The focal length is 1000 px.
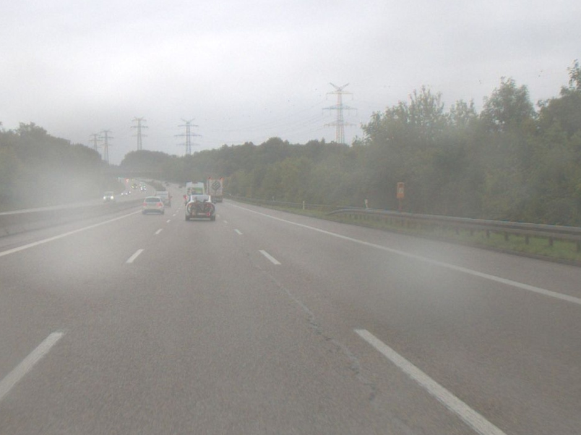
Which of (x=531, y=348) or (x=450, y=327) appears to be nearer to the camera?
(x=531, y=348)

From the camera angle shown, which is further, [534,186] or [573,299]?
[534,186]

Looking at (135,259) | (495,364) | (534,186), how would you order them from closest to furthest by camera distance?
(495,364) → (135,259) → (534,186)

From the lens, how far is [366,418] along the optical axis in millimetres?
7137

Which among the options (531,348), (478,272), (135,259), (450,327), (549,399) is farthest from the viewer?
(135,259)

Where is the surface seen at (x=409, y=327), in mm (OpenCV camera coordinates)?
(1418, 1260, 12190)

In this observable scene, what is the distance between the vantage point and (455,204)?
183 ft

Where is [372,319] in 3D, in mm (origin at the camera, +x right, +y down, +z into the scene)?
(1047, 1243, 12946)

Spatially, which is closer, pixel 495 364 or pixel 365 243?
pixel 495 364

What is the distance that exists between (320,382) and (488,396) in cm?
143

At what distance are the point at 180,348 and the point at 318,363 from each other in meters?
1.66

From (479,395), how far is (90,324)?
5.73 metres

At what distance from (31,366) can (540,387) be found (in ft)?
14.7

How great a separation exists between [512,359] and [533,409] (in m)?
2.40

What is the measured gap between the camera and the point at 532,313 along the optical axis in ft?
45.5

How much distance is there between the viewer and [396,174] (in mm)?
64901

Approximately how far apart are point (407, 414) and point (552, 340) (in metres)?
4.35

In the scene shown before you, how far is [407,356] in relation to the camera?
1005cm

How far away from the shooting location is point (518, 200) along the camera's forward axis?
139 ft

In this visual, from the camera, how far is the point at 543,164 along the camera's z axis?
38601 millimetres

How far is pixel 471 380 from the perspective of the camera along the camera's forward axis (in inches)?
342

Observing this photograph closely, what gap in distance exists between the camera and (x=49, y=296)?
15.9 meters

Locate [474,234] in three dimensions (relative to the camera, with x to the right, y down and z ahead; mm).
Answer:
(6505, 570, 36058)
